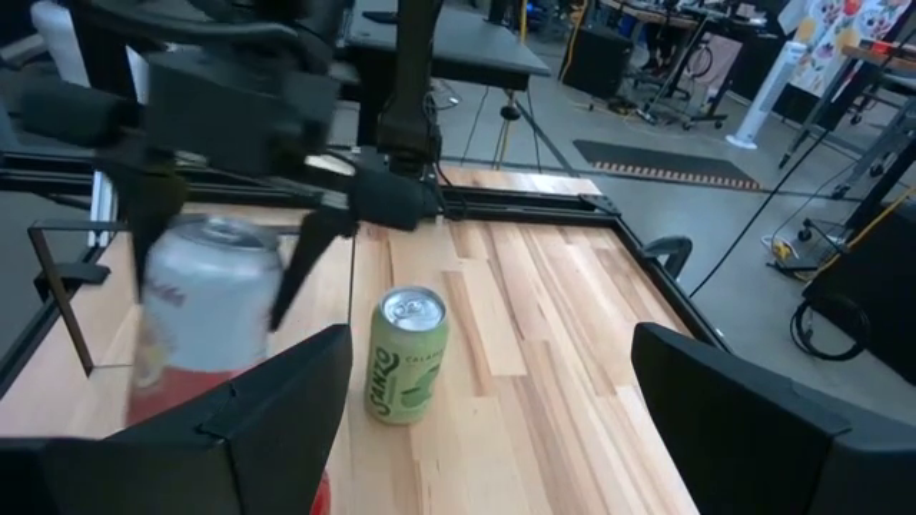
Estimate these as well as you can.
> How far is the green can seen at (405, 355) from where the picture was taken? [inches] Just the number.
14.5
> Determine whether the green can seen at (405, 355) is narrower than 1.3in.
nope
